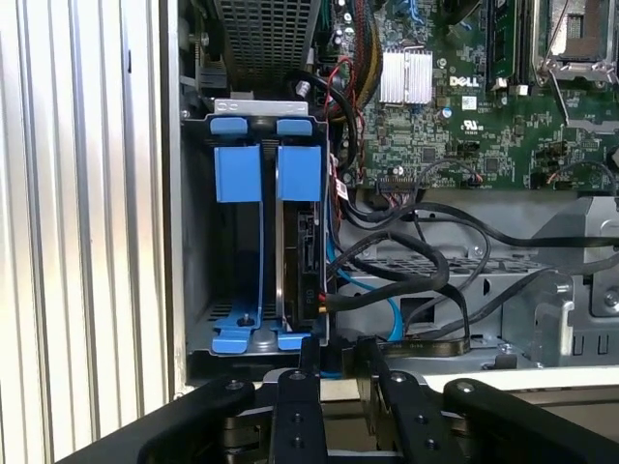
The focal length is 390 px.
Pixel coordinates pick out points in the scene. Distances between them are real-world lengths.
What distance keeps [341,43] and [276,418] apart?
305 millimetres

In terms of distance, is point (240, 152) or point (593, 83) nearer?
point (240, 152)

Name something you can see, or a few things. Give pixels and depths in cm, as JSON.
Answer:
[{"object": "disk", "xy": [301, 254], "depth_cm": 19.1}]

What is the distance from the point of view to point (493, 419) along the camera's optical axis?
0.088 metres

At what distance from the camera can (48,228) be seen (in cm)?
32.1

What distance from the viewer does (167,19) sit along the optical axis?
0.531ft

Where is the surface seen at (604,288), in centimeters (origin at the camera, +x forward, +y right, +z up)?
(26.7, 20.8, -3.6)

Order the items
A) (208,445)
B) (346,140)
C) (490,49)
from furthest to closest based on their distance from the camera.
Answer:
(490,49) > (346,140) > (208,445)

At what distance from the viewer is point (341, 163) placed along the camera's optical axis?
0.280 metres

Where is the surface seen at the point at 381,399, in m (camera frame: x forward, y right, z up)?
(0.106, 0.020, -0.045)

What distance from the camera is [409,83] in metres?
0.317

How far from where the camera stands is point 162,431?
0.266 ft

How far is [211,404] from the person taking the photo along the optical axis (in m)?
0.093

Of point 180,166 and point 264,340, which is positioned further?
point 264,340

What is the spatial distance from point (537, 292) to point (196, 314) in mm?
197

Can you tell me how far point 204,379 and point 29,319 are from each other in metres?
0.238

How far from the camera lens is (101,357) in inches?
13.03

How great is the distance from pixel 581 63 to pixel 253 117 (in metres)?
0.318
